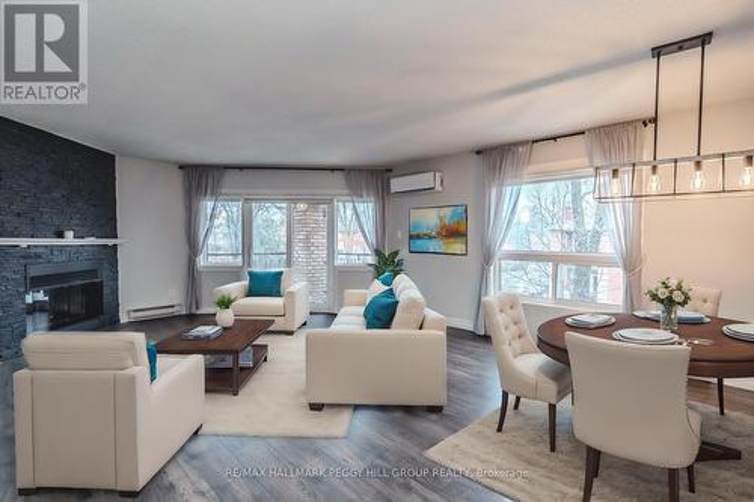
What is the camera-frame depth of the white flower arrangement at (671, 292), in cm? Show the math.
Opposite edges: (644, 292), (691, 295)
Physical span across the view ≈ 28.0 cm
Span in the image = √((691 − 644)² + (295 − 292)²) = 47 px
Focal length ≈ 390 px
Depth = focal length × physical span ÷ span in the image = 390 × 28.0 ÷ 47 = 232.3 cm
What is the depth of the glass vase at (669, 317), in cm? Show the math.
Opposite edges: (668, 305), (668, 331)
Physical span across the view ≈ 15.9 cm
Span in the image = 331 − 305 = 26 px
Depth = focal length × physical span ÷ span in the image = 390 × 15.9 ÷ 26 = 238.5 cm
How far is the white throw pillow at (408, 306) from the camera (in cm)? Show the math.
Opposite edges: (416, 288), (405, 329)
Physical span across the view ≈ 32.8 cm
Span in the image = √((416 − 405)² + (329 − 288)²) = 42 px
Depth = focal length × physical span ÷ span in the image = 390 × 32.8 ÷ 42 = 304.6 cm
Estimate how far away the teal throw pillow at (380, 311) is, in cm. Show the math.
Opposite edges: (387, 288), (387, 329)
Physical span across the view ≈ 32.6 cm
Span in the image = 329 − 288 = 41 px
Depth = focal length × physical span ÷ span in the image = 390 × 32.6 ÷ 41 = 310.1 cm
